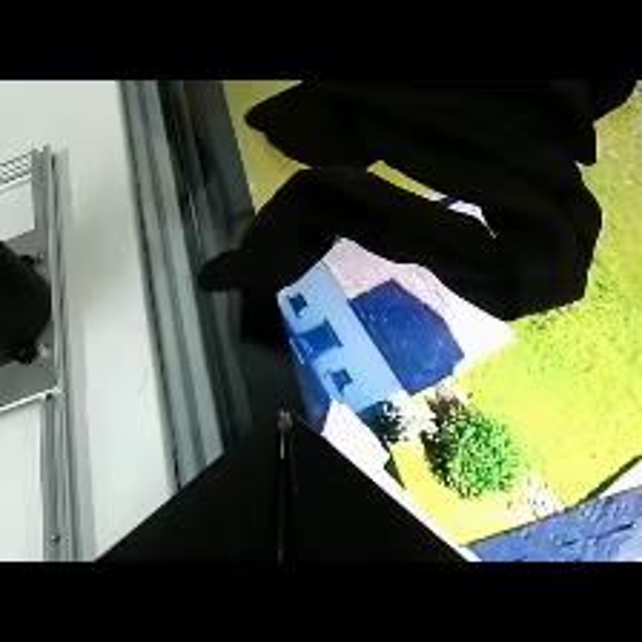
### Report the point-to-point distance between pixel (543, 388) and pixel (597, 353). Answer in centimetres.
It comes to 4 centimeters.

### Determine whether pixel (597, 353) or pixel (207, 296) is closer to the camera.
Pixel (597, 353) is in front.

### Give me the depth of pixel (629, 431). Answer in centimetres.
Roughly 42 centimeters.

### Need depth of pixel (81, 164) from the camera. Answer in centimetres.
Close to 74 centimeters.

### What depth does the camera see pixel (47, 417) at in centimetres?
57 centimeters or so.

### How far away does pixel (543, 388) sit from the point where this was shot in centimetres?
It's 45 centimeters away.

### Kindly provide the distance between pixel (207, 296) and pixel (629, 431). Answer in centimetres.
35 centimeters

